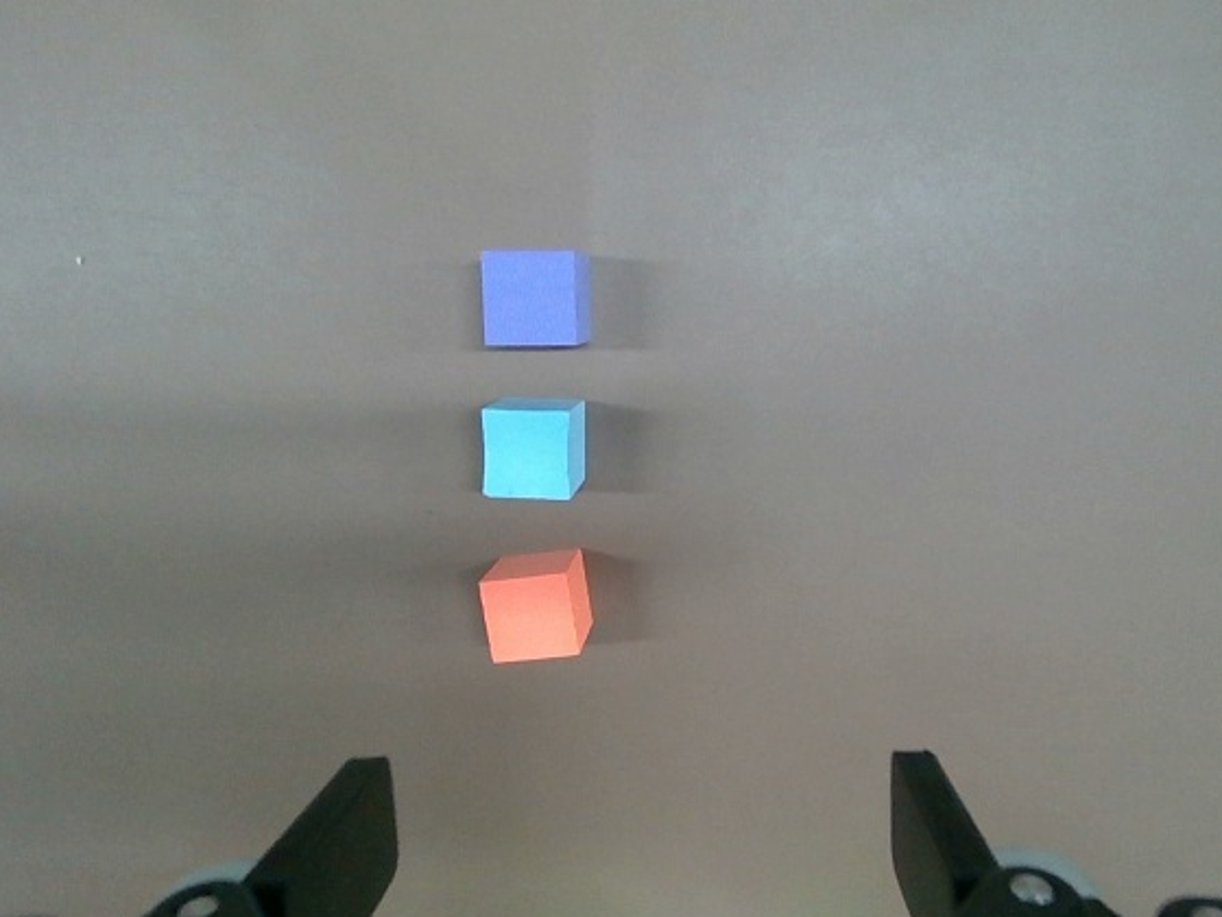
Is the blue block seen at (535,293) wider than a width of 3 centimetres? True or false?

true

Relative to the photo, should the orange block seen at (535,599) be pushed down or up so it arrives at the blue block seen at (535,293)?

up

